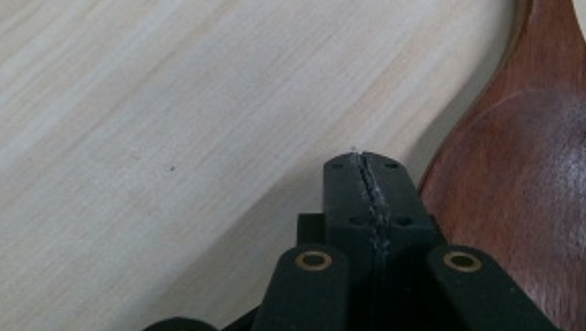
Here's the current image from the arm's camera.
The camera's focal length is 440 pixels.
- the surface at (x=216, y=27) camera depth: 0.126 m
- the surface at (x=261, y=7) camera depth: 0.128 m
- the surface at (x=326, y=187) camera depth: 0.087 m
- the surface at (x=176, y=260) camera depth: 0.113 m
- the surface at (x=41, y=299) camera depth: 0.111 m
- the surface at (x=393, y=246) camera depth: 0.075 m
